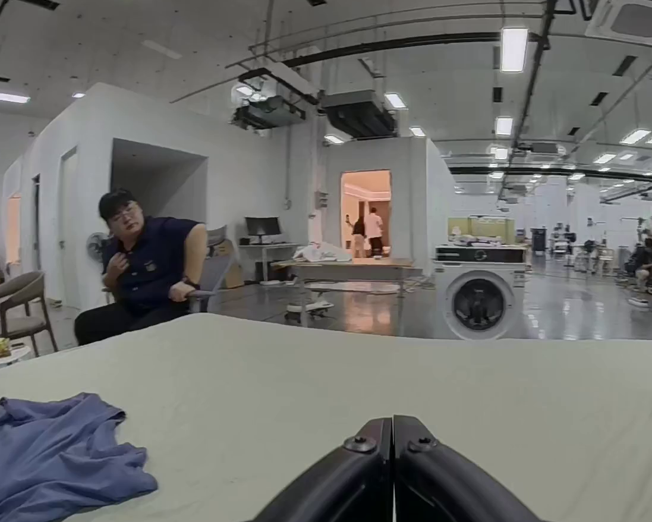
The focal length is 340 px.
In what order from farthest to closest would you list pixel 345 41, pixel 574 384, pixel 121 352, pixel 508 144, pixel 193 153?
pixel 508 144, pixel 345 41, pixel 193 153, pixel 121 352, pixel 574 384

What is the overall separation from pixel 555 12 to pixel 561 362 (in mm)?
4191

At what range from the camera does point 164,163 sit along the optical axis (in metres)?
5.836

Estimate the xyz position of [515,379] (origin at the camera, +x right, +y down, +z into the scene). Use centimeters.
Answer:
(44.2, 28.6, 68.5)

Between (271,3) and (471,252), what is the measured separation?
5.583m

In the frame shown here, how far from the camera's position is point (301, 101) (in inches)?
278.95

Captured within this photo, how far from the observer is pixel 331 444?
0.521 m

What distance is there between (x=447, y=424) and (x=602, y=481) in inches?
11.75

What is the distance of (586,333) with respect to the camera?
8.260 feet

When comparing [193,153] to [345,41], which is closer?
[193,153]

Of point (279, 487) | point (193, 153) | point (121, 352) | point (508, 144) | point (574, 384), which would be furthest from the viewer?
point (508, 144)

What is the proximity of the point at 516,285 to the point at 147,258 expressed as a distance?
2.127 m

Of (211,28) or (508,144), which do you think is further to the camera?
(508,144)

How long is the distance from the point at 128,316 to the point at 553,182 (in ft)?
28.457

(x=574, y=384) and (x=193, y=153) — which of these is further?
(x=193, y=153)

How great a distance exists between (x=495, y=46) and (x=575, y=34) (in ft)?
6.032

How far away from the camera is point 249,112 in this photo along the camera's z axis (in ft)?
21.120

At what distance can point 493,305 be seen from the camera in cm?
200.2

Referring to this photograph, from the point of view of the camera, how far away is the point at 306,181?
283.36 inches

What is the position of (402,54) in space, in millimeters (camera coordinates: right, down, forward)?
(1584, -4935, 6954)

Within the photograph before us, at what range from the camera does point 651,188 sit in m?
5.463

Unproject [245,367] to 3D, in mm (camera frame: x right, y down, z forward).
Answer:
(-225, 281, 882)

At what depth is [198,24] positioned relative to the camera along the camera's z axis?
5.727 meters
